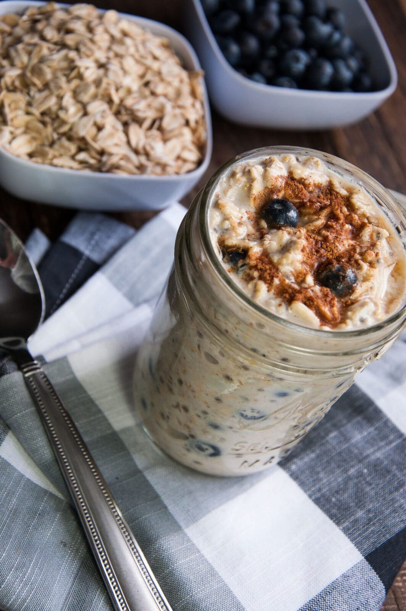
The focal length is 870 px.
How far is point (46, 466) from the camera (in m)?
0.333
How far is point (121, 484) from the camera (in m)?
0.346
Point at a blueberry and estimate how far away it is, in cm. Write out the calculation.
Location: (338, 280)
Edge pixels: (318, 274), (355, 285)
Apparent size = sqrt((355 - 318)**2 + (285 - 274)**2) = 39 px
True size ~ 1.2 cm
Depth = focal length * true size / apparent size = 870 * 1.2 / 39 = 26.8 cm
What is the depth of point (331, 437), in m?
0.373
